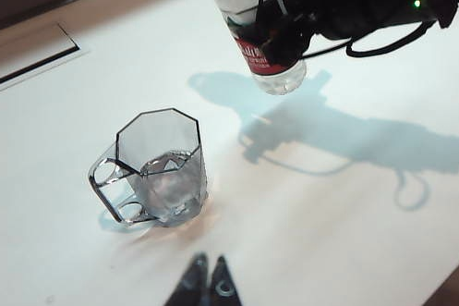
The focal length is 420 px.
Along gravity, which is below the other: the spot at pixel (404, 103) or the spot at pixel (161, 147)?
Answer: the spot at pixel (404, 103)
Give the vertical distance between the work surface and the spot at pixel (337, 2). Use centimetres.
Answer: around 20.1 centimeters
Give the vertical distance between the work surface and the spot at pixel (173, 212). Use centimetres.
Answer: around 2.6 centimeters
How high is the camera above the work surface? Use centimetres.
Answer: around 40.0 centimeters
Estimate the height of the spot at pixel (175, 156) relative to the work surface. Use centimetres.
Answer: around 3.2 centimeters
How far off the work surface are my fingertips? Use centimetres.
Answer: around 30.6 centimeters
